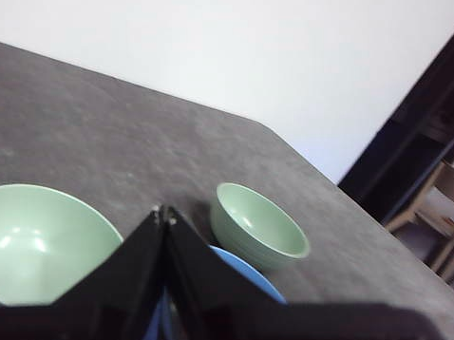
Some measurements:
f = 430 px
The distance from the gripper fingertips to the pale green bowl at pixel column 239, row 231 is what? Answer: Around 0.397 metres to the pale green bowl at pixel column 239, row 231.
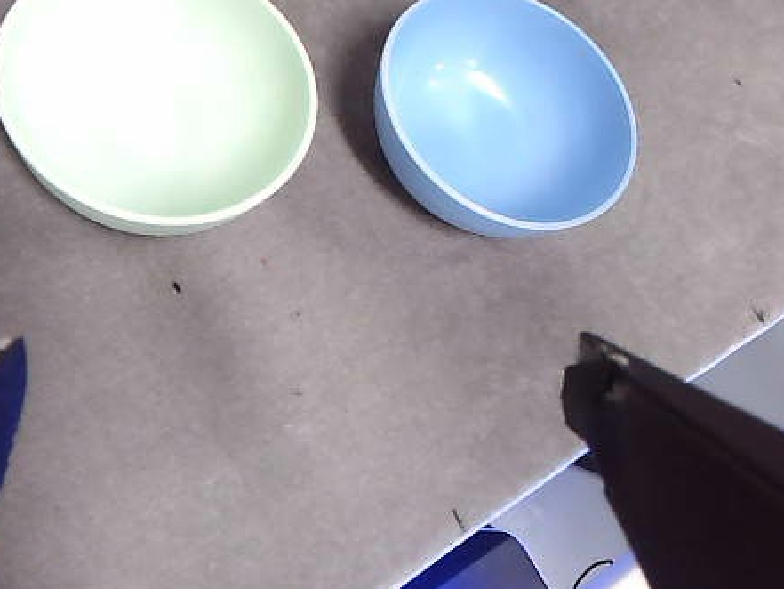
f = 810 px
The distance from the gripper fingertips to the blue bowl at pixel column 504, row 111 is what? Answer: Around 0.343 metres to the blue bowl at pixel column 504, row 111.
